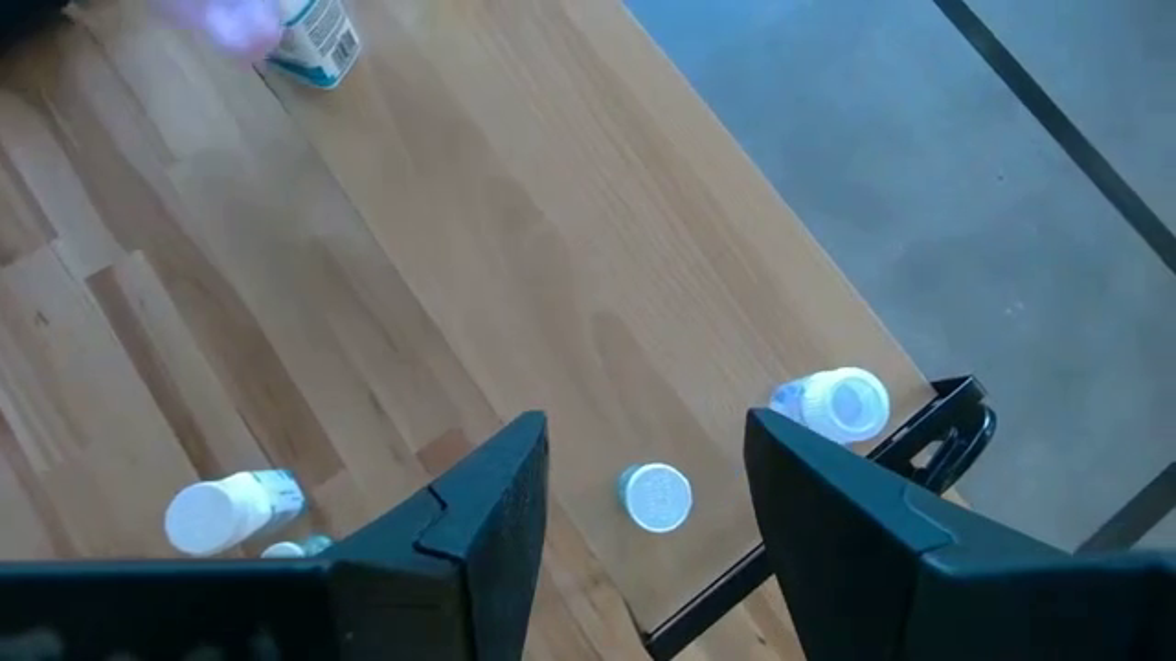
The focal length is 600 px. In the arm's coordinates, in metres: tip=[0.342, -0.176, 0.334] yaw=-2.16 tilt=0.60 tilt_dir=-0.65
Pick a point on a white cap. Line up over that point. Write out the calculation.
White cap: at (655, 485)
Where the gripper would land: (601, 464)
Gap right in the image ~ 0.019 m
Gap up in the image ~ -0.010 m
Image right, in the arm's axes = (cos(yaw), sin(yaw)) = (cos(-2.16), sin(-2.16)) = (-0.556, -0.831)
Image up, in the arm's axes = (-sin(yaw), cos(yaw)) = (0.831, -0.556)
Move = gap right * image right + gap up * image up = 0.019 * (-0.556, -0.831) + (-0.010) * (0.831, -0.556) = (-0.019, -0.010) m
New position = tip + move = (0.342, -0.176) + (-0.019, -0.010) = (0.323, -0.186) m
Distance to move = sqrt((-0.019)**2 + (-0.010)**2) = 0.021 m
Lined up before moving (within 0.02 m)? 0.021 >= 0.02, so no
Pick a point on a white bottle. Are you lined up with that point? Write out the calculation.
White bottle: at (835, 401)
Where the gripper would land: (601, 464)
Gap right in the image ~ 0.098 m
Gap up in the image ~ 0.025 m
Image right, in the arm's axes = (cos(yaw), sin(yaw)) = (cos(-2.16), sin(-2.16)) = (-0.556, -0.831)
Image up, in the arm's axes = (-sin(yaw), cos(yaw)) = (0.831, -0.556)
Move = gap right * image right + gap up * image up = 0.098 * (-0.556, -0.831) + 0.025 * (0.831, -0.556) = (-0.034, -0.095) m
New position = tip + move = (0.342, -0.176) + (-0.034, -0.095) = (0.308, -0.271) m
Distance to move = sqrt((-0.034)**2 + (-0.095)**2) = 0.101 m
Lined up (within 0.02 m)? 0.101 >= 0.02, so no
